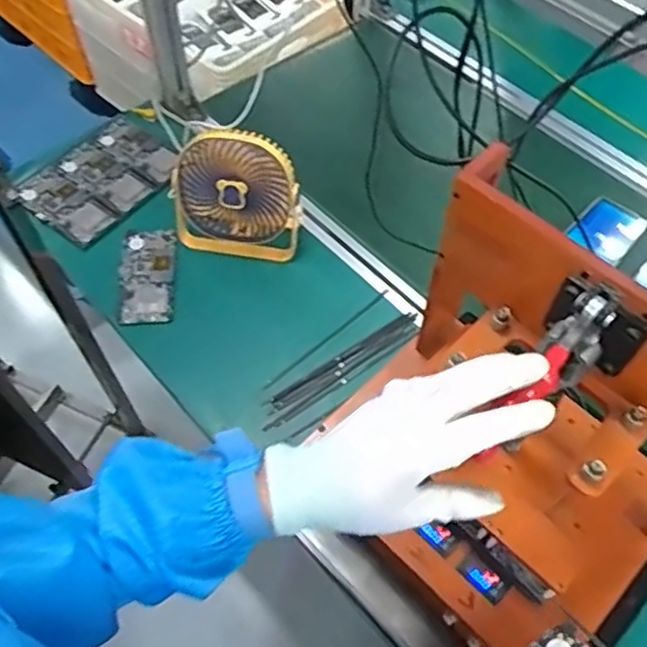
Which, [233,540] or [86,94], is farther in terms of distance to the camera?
[86,94]

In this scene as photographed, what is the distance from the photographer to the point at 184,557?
40.6 cm

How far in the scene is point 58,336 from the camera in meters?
2.188

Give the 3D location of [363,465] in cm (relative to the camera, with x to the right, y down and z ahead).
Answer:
(2.5, 8.9, 41.4)

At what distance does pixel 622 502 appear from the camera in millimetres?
601

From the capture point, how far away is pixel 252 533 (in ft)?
1.383

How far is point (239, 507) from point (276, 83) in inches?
37.52

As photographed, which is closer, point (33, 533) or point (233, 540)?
point (33, 533)

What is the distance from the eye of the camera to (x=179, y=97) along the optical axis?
103.4 centimetres

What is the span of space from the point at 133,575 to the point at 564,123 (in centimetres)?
69.9

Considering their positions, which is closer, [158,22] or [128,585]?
[128,585]

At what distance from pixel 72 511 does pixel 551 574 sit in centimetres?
40.1

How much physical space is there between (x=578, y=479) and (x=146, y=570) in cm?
32.0

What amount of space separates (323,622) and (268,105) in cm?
102.9

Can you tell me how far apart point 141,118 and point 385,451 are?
827 mm

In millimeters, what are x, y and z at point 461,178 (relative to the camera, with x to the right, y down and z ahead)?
(108, -113, 514)

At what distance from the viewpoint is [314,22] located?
153.2cm

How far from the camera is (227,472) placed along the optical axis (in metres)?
0.428

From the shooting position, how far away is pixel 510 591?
61.4cm

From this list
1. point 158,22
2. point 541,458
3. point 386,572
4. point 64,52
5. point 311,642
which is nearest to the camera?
point 541,458

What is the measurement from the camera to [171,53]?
3.317ft

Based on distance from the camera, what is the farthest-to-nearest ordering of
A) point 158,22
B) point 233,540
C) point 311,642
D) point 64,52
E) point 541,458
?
point 64,52, point 311,642, point 158,22, point 541,458, point 233,540

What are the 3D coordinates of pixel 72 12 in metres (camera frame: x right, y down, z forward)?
(-0.630, -0.783, 1.661)
